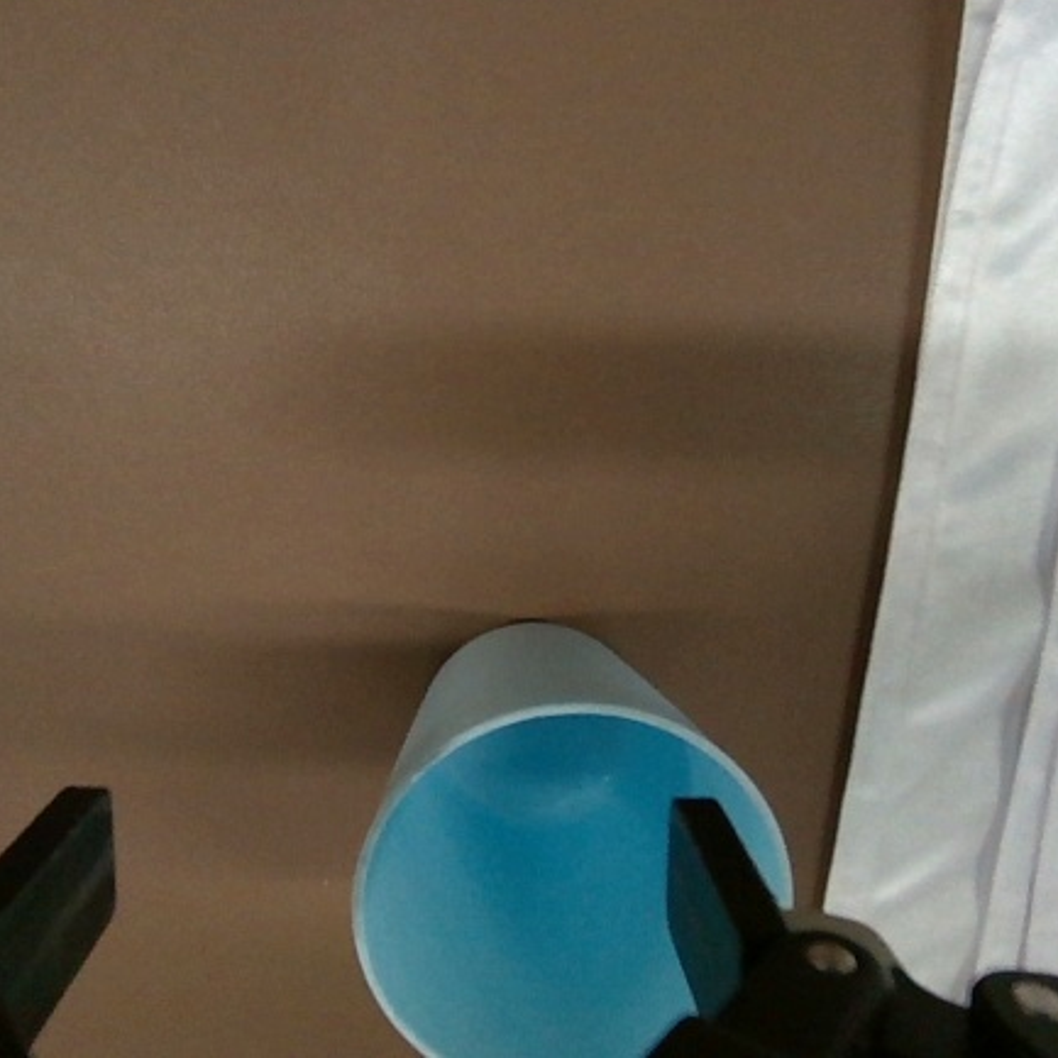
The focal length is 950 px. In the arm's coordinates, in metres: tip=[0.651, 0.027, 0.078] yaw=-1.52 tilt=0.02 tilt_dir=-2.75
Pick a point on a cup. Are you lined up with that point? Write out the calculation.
Cup: pixel (511, 868)
Spot straight below the gripper: (393, 837)
Offset right in the picture ≈ 0.024 m
Offset up in the picture ≈ -0.039 m
Picture right, in the arm's axes = (cos(yaw), sin(yaw)) = (cos(-1.52), sin(-1.52)) = (0.051, -0.999)
Picture up, in the arm's axes = (-sin(yaw), cos(yaw)) = (0.999, 0.051)
Move = offset right × picture right + offset up × picture up = 0.024 × (0.051, -0.999) + (-0.039) × (0.999, 0.051) = (-0.038, -0.026) m
New position = tip + move = (0.651, 0.027) + (-0.038, -0.026) = (0.613, 0.001) m
Length of the move = √((-0.038)² + (-0.026)²) = 0.046 m
Lined up (within 0.02 m)? 0.046 ≥ 0.02, so no
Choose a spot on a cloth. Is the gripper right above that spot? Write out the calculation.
Cloth: pixel (1034, 812)
Spot straight below the gripper: (393, 837)
Offset right in the picture ≈ 0.163 m
Offset up in the picture ≈ -0.036 m, after correcting for the viewing angle (in raw pixels, the point is above the landing spot)
Picture right, in the arm's axes = (cos(yaw), sin(yaw)) = (cos(-1.52), sin(-1.52)) = (0.051, -0.999)
Picture up, in the arm's axes = (-sin(yaw), cos(yaw)) = (0.999, 0.051)
Move = offset right × picture right + offset up × picture up = 0.163 × (0.051, -0.999) + (-0.036) × (0.999, 0.051) = (-0.028, -0.165) m
New position = tip + move = (0.651, 0.027) + (-0.028, -0.165) = (0.623, -0.138) m
Length of the move = √((-0.028)² + (-0.165)²) = 0.167 m
Lined up (within 0.02 m)? 0.167 ≥ 0.02, so no
